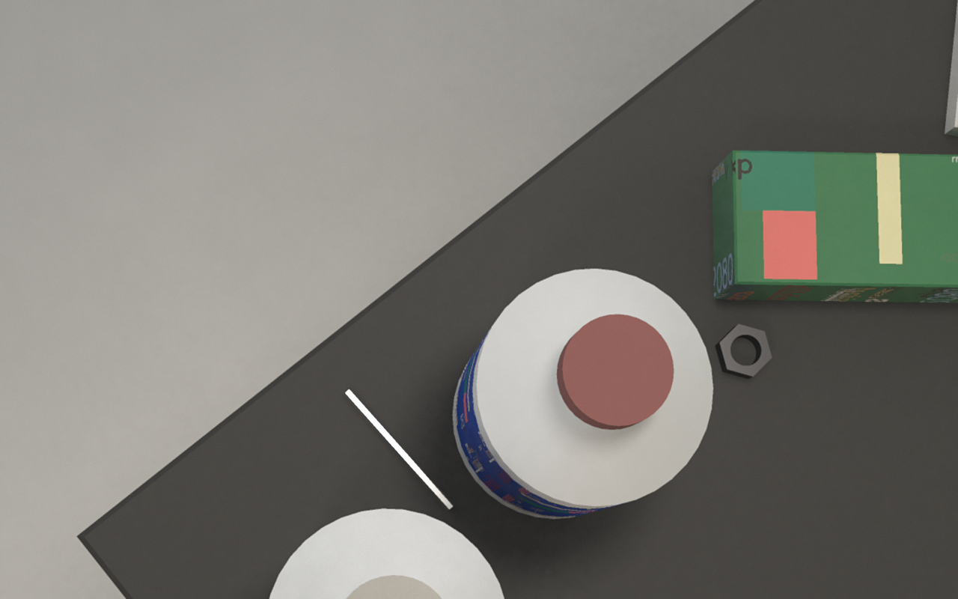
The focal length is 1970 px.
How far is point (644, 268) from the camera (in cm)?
67.7
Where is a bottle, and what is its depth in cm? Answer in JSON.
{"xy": [583, 395], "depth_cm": 52.4}
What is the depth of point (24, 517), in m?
1.534
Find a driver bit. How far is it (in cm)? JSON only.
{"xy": [399, 449], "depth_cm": 65.8}
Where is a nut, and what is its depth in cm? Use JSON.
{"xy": [757, 342], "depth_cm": 67.0}
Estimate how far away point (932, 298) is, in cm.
67.3
